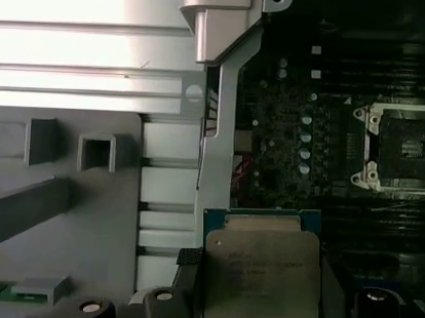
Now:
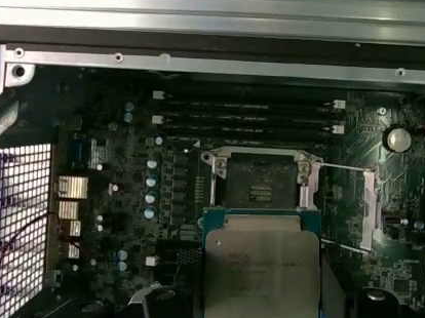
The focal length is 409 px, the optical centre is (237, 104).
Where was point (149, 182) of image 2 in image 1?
[304, 137]
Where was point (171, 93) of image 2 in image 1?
[325, 50]
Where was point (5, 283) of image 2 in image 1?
hidden
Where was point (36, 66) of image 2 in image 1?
out of view
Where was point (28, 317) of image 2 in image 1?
hidden
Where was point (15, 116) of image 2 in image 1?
[259, 46]
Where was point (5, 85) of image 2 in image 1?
[263, 11]
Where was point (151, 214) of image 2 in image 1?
[307, 170]
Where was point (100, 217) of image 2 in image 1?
[256, 173]
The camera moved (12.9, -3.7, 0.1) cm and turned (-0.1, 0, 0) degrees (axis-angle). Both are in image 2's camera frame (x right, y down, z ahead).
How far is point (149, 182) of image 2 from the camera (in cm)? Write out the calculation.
Same point in image 1: (304, 137)
Lens distortion: small
Corrected for the turn = (304, 137) rotated by (0.1, 0, 0) degrees = (304, 136)
Parallax in x = 304 − 149 = 155 px
Pixels from centre = 304 − 237 = 67 px
Depth = (focal length × move right − pixels from centre × move ahead) / parallax = (409 × 12.9 − 67 × 0.1) / 155 = (5276.1 − 6.7) / 155 = 5269.4 / 155 = 34.0 cm
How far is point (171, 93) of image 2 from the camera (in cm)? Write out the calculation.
Same point in image 1: (325, 50)
Lens distortion: small
Corrected for the turn = (325, 50) rotated by (0.1, 0, 0) degrees = (325, 49)
Parallax in x = 325 − 171 = 154 px
Pixels from centre = 325 − 237 = 88 px
Depth = (focal length × move right − pixels from centre × move ahead) / parallax = (409 × 12.9 − 88 × 0.1) / 154 = (5276.1 − 8.8) / 154 = 5267.3 / 154 = 34.2 cm
